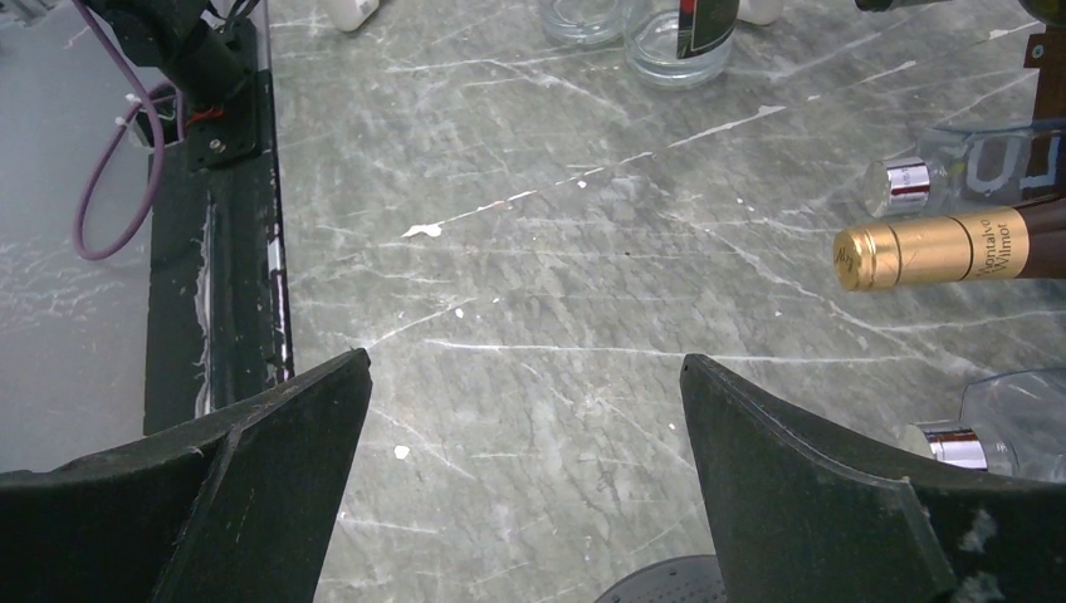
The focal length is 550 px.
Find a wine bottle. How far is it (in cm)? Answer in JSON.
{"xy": [997, 244], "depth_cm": 21.1}
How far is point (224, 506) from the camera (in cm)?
8.4
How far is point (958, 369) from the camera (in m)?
0.337
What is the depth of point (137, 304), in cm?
45.9
